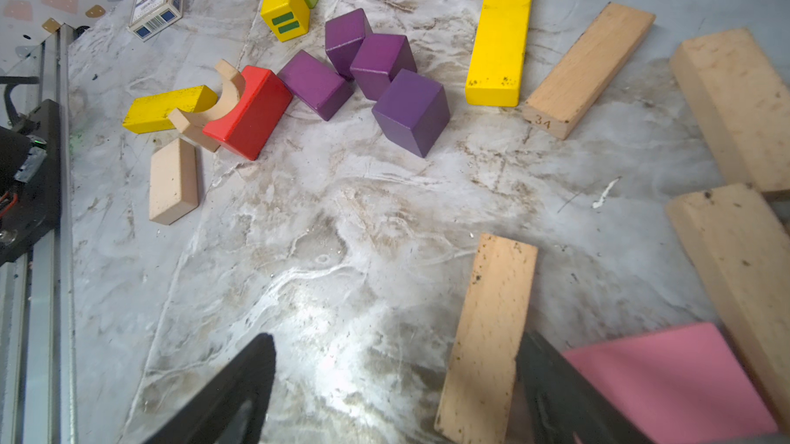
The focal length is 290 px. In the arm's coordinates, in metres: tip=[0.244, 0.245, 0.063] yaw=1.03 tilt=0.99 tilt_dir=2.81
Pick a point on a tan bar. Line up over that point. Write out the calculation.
Tan bar: pixel (488, 338)
Going straight down, the gripper lands at: (430, 348)
Offset right in the picture ≈ 0.027 m
Offset up in the picture ≈ 0.004 m
Picture right, in the arm's axes = (cos(yaw), sin(yaw)) = (cos(1.03), sin(1.03)) = (0.515, 0.857)
Picture up, in the arm's axes = (-sin(yaw), cos(yaw)) = (-0.857, 0.515)
Move = offset right × picture right + offset up × picture up = 0.027 × (0.515, 0.857) + 0.004 × (-0.857, 0.515) = (0.010, 0.025) m
New position = tip + move = (0.244, 0.245) + (0.010, 0.025) = (0.254, 0.270) m
Distance to move = √(0.010² + 0.025²) = 0.027 m
Lined up to begin with (within 0.02 m)? 0.027 ≥ 0.02, so no
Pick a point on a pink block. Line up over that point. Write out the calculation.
Pink block: pixel (665, 378)
Going straight down, the gripper lands at: (430, 348)
Offset right in the picture ≈ 0.082 m
Offset up in the picture ≈ -0.007 m
Picture right, in the arm's axes = (cos(yaw), sin(yaw)) = (cos(1.03), sin(1.03)) = (0.515, 0.857)
Picture up, in the arm's axes = (-sin(yaw), cos(yaw)) = (-0.857, 0.515)
Move = offset right × picture right + offset up × picture up = 0.082 × (0.515, 0.857) + (-0.007) × (-0.857, 0.515) = (0.048, 0.067) m
New position = tip + move = (0.244, 0.245) + (0.048, 0.067) = (0.292, 0.312) m
Distance to move = √(0.048² + 0.067²) = 0.082 m
Lined up to begin with (within 0.02 m)? 0.082 ≥ 0.02, so no
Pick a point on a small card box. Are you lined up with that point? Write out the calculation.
Small card box: pixel (159, 4)
Going straight down, the gripper lands at: (430, 348)
Offset right in the picture ≈ -0.298 m
Offset up in the picture ≈ 0.326 m
Picture right, in the arm's axes = (cos(yaw), sin(yaw)) = (cos(1.03), sin(1.03)) = (0.515, 0.857)
Picture up, in the arm's axes = (-sin(yaw), cos(yaw)) = (-0.857, 0.515)
Move = offset right × picture right + offset up × picture up = -0.298 × (0.515, 0.857) + 0.326 × (-0.857, 0.515) = (-0.433, -0.087) m
New position = tip + move = (0.244, 0.245) + (-0.433, -0.087) = (-0.189, 0.158) m
Distance to move = √((-0.433)² + (-0.087)²) = 0.442 m
Lined up (within 0.02 m)? 0.442 ≥ 0.02, so no
